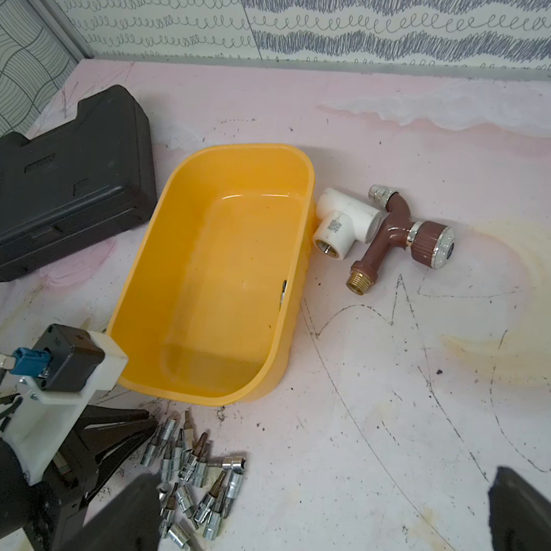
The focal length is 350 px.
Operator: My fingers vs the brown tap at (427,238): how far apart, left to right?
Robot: right by 9.4 cm
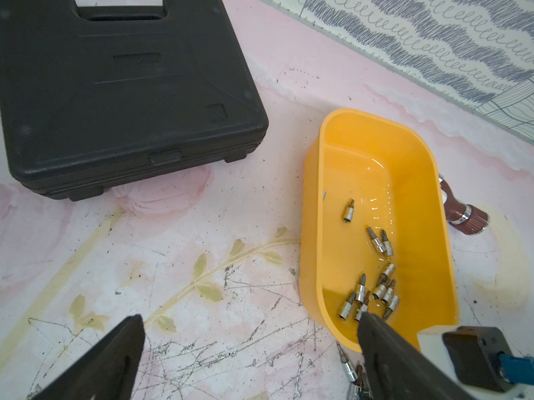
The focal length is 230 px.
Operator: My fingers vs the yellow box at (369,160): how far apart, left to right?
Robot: right by 17.6 cm
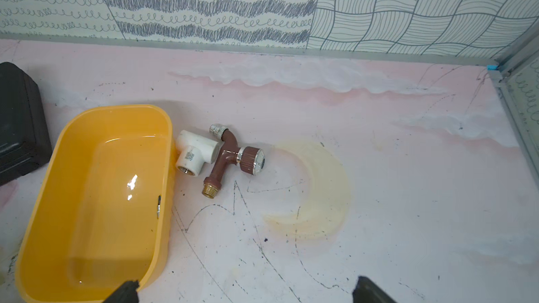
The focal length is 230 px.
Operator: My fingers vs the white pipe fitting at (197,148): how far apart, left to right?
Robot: left by 7.1 cm
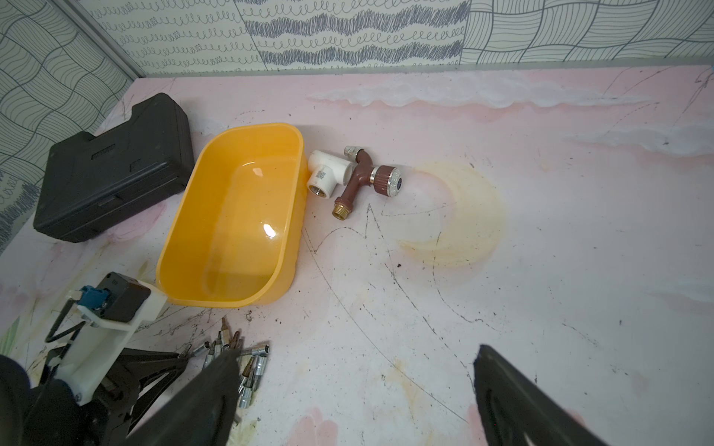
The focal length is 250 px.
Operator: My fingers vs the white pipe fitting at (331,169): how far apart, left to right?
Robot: left by 3.5 cm
